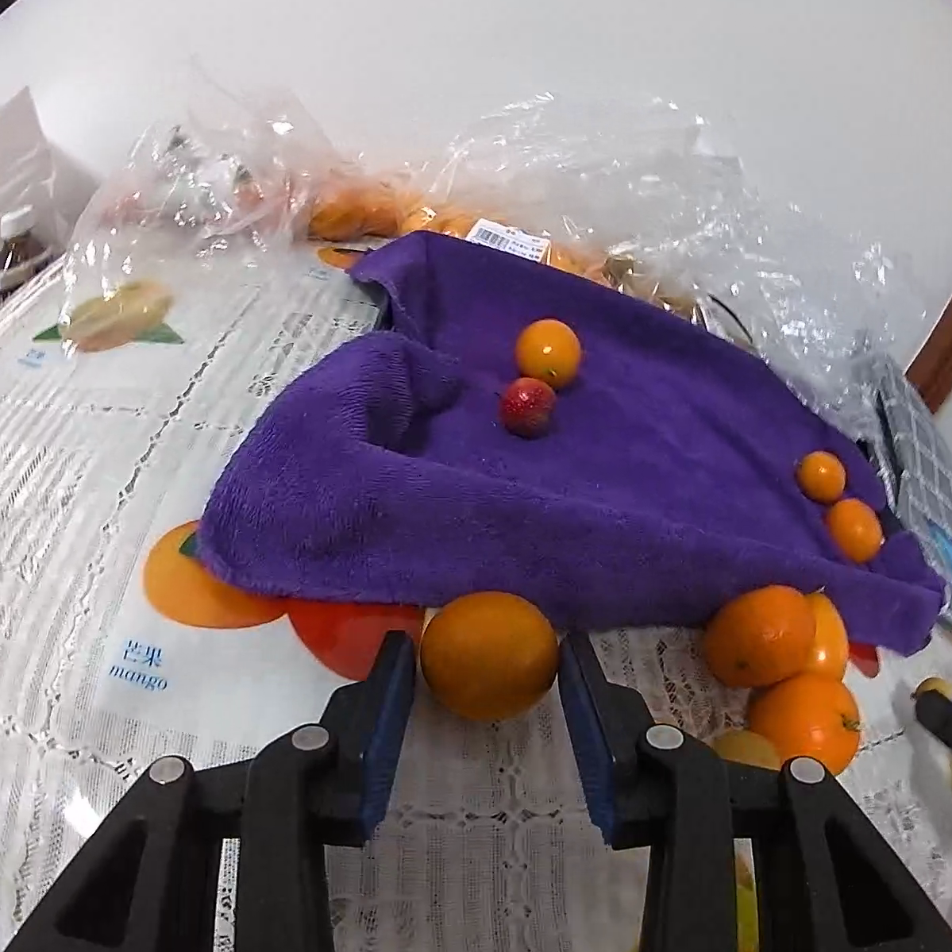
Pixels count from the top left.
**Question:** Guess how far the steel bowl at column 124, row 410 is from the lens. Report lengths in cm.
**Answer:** I don't see a steel bowl.

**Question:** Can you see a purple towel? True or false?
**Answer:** True.

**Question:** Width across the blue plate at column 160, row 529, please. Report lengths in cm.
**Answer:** I can't see the blue plate here.

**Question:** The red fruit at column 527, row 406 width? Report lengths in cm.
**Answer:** Around 2.1 cm.

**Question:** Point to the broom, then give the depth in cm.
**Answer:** I can't see the broom here.

